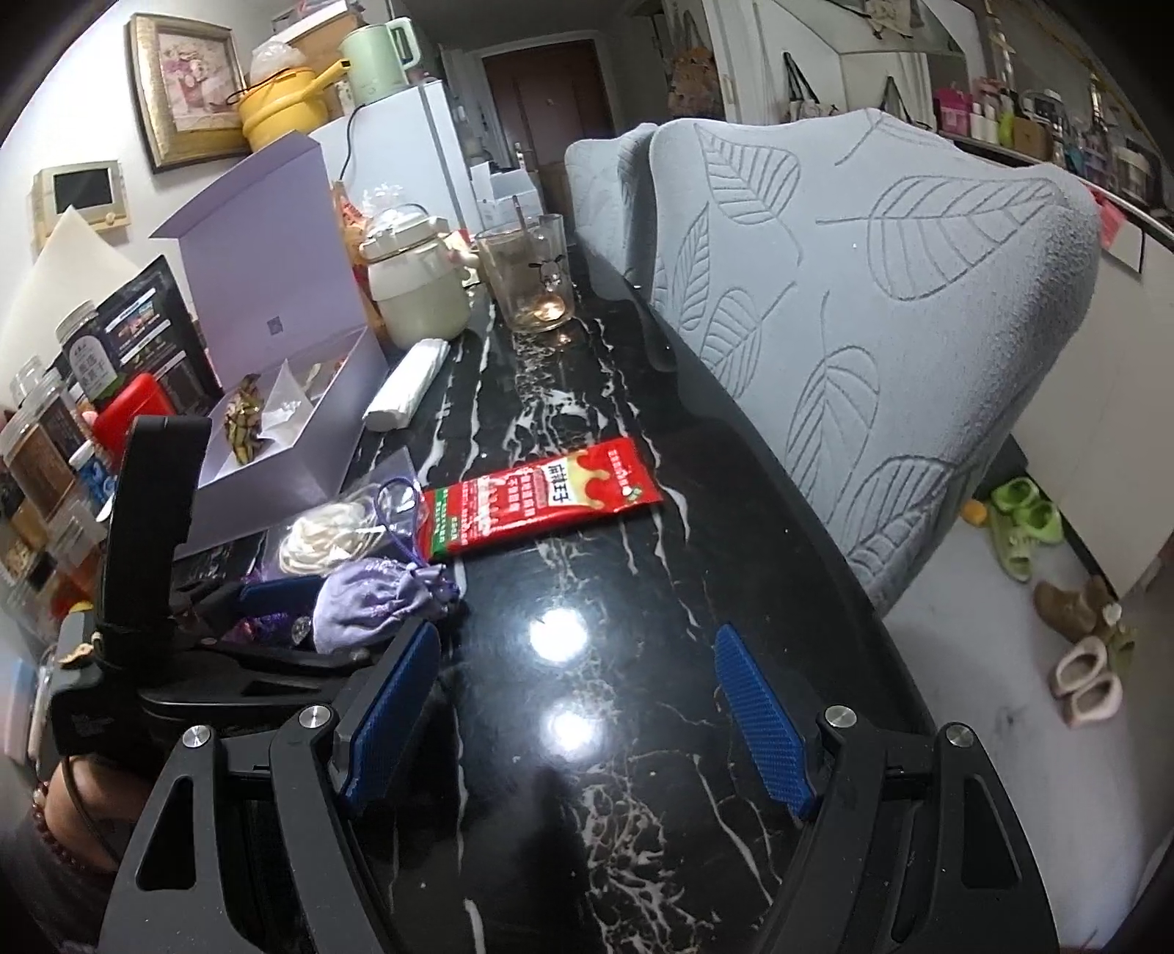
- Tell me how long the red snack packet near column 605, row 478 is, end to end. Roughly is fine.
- 132 millimetres
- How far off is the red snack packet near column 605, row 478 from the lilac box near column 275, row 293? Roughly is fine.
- 426 millimetres
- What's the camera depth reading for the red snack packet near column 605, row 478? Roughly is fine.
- 245 millimetres
